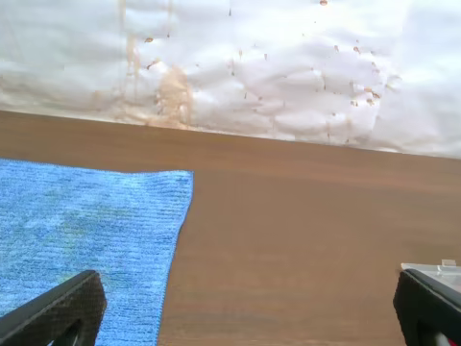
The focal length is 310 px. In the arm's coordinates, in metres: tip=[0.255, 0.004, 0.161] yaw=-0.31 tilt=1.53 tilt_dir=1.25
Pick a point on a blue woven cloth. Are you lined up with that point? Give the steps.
Blue woven cloth: at (44, 221)
Going straight down, the gripper lands: below the picture
Error right in the picture: about -0.217 m
Error up in the picture: about 0.198 m
Picture right, in the arm's axes = (cos(yaw), sin(yaw)) = (cos(-0.31), sin(-0.31)) = (0.952, -0.305)
Picture up, in the arm's axes = (-sin(yaw), cos(yaw)) = (0.305, 0.952)
Move = error right * picture right + error up * picture up = -0.217 * (0.952, -0.305) + 0.198 * (0.305, 0.952) = (-0.146, 0.255) m
New position = tip + move = (0.255, 0.004) + (-0.146, 0.255) = (0.109, 0.259) m
Distance to move = sqrt((-0.146)^2 + 0.255^2) = 0.294 m
Lined up (within 0.02 m)? 0.294 >= 0.02, so no
